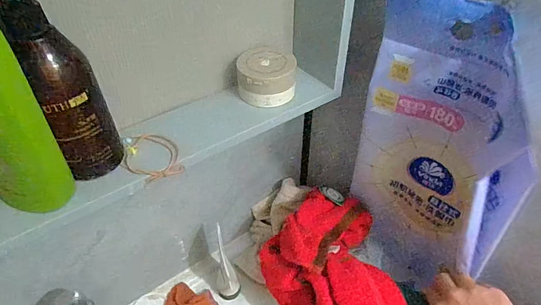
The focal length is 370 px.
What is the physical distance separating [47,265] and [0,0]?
0.323 m

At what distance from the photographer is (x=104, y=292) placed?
52.5cm

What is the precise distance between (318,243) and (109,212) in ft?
0.883

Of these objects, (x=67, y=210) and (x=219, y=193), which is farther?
(x=219, y=193)

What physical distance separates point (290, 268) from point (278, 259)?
0.075 ft

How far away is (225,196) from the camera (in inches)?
23.41

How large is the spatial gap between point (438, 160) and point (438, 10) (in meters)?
0.168

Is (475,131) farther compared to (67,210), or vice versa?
(67,210)

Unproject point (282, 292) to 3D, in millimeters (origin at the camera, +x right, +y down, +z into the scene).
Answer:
(16, 187, 498)

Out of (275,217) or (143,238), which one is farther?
(275,217)

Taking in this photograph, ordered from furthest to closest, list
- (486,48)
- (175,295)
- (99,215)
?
(175,295)
(99,215)
(486,48)

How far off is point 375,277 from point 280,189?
22.5cm

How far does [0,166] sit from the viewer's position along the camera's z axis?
283 millimetres

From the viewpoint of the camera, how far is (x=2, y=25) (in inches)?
10.22

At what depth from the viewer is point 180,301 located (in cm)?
58.7

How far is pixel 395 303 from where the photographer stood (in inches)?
16.84

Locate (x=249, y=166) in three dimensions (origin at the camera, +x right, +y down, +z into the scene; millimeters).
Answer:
(-33, 22, 592)

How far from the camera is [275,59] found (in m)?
0.423

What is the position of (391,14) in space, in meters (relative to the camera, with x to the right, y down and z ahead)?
(0.120, -0.137, 0.370)

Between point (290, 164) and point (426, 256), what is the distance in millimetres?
253

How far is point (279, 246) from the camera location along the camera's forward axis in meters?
0.503

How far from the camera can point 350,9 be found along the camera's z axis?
1.284 ft

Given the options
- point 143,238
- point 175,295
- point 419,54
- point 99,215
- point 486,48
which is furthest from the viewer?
point 175,295
